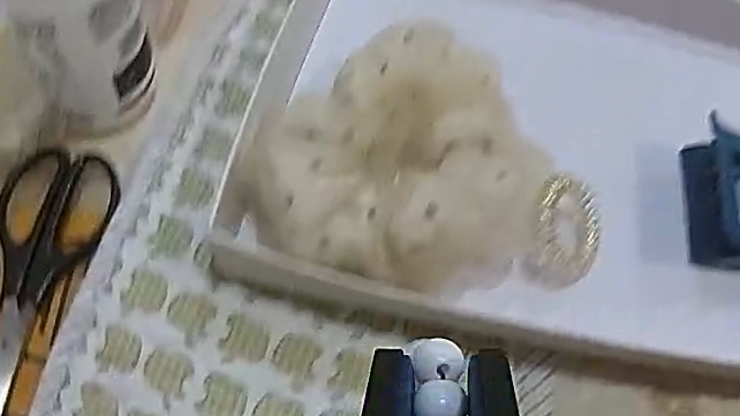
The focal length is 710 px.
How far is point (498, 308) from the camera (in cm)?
28.0
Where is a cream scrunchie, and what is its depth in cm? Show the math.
Pixel: (380, 163)
Endpoints: (331, 86), (477, 283)
Size in the image = √((477 - 331)² + (283 - 86)²) = 245 px
True size ≈ 10.2 cm
Depth = focal length · true size / size in the image = 710 · 10.2 / 245 = 29.6 cm
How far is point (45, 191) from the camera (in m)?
0.281
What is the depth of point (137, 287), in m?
0.260
